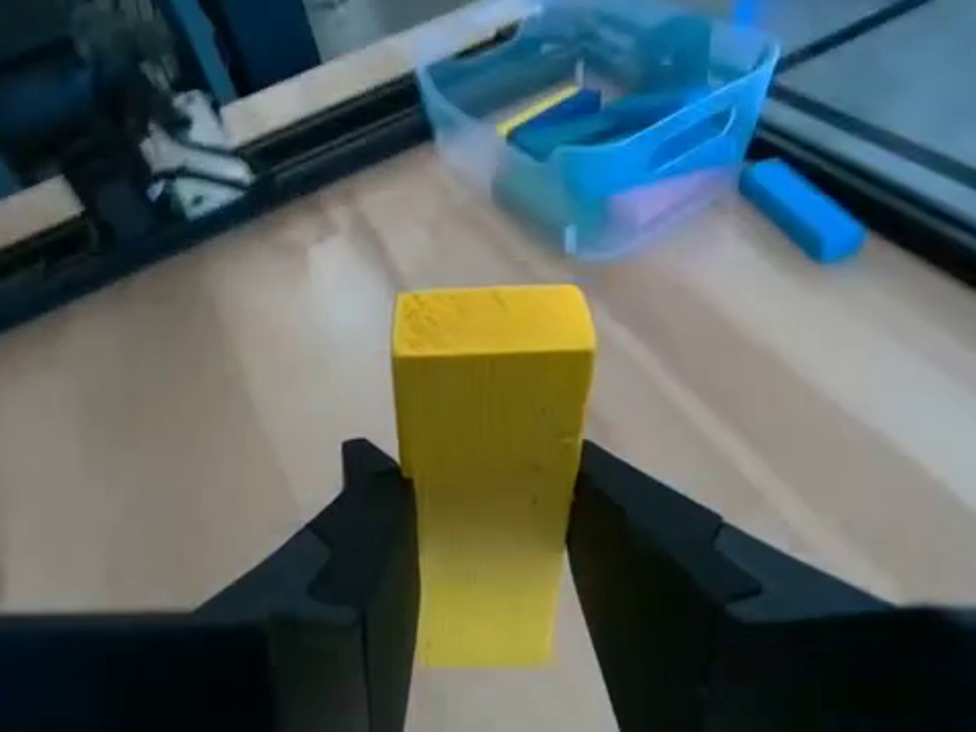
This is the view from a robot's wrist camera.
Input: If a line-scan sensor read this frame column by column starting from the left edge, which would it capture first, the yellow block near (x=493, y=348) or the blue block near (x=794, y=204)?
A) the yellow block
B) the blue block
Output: A
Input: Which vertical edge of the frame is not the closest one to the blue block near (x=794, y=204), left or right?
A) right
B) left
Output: B
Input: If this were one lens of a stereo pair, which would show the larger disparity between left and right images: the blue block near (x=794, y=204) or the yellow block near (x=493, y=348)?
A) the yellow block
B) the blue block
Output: A
